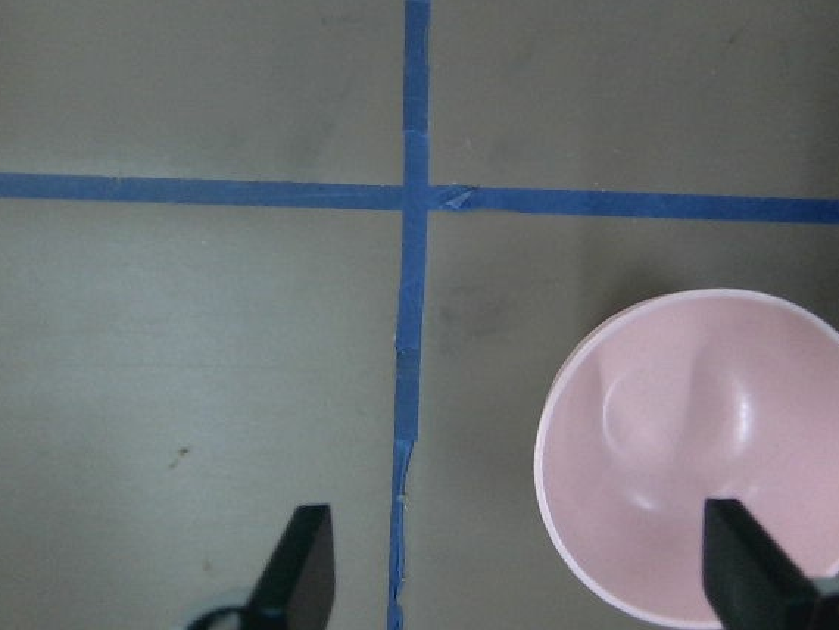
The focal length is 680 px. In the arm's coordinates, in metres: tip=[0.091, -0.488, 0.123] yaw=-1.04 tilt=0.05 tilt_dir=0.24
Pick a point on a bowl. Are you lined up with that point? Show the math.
Bowl: at (711, 455)
Spot straight below the gripper: (491, 399)
Error right in the image ~ 0.091 m
Error up in the image ~ -0.025 m
Image right, in the arm's axes = (cos(yaw), sin(yaw)) = (cos(-1.04), sin(-1.04)) = (0.506, -0.862)
Image up, in the arm's axes = (-sin(yaw), cos(yaw)) = (0.862, 0.506)
Move = error right * image right + error up * image up = 0.091 * (0.506, -0.862) + (-0.025) * (0.862, 0.506) = (0.024, -0.091) m
New position = tip + move = (0.091, -0.488) + (0.024, -0.091) = (0.115, -0.579) m
Distance to move = sqrt(0.024**2 + (-0.091)**2) = 0.094 m
Lined up (within 0.02 m)? 0.094 >= 0.02, so no
